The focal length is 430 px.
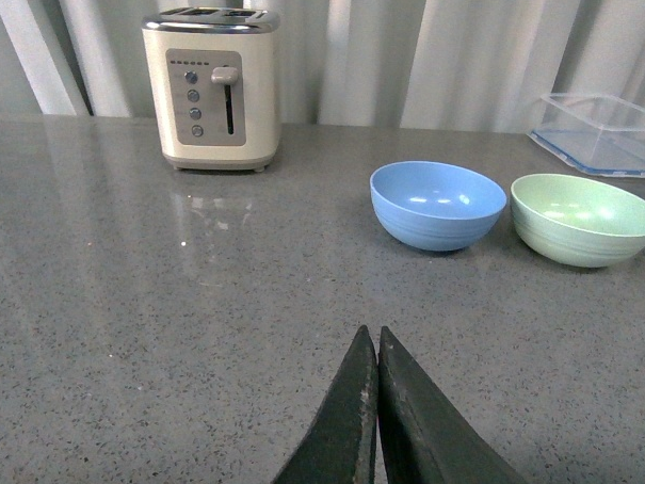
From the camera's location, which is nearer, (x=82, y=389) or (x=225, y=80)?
(x=82, y=389)

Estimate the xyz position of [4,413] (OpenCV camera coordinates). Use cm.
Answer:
(-18.8, 10.1, 25.0)

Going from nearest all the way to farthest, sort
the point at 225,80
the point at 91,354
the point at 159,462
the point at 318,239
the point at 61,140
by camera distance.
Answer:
the point at 159,462, the point at 91,354, the point at 318,239, the point at 225,80, the point at 61,140

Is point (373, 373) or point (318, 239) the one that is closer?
point (373, 373)

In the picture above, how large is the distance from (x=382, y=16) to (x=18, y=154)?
58.9 centimetres

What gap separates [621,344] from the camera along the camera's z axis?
1.050 ft

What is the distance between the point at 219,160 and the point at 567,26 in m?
0.612

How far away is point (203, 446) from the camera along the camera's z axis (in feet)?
0.773

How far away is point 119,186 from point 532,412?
0.503m

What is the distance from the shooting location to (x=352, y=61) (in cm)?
72.1

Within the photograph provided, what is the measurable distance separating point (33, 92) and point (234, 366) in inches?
28.77

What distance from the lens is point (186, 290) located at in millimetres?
357

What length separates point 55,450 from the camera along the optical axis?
231 mm

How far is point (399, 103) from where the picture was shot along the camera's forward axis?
0.791 m

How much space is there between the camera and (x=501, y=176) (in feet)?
2.013

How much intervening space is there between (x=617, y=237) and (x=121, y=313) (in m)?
0.413

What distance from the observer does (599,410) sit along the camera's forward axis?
266mm

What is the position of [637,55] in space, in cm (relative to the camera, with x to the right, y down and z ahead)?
(54.8, -32.4, 73.5)

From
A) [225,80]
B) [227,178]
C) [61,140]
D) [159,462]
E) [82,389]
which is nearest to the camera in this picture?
[159,462]

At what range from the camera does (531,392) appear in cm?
27.7

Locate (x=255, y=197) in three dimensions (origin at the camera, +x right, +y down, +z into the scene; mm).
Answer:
(-81, -53, 516)

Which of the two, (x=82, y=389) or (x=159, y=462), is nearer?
(x=159, y=462)

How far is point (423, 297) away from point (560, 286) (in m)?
0.134
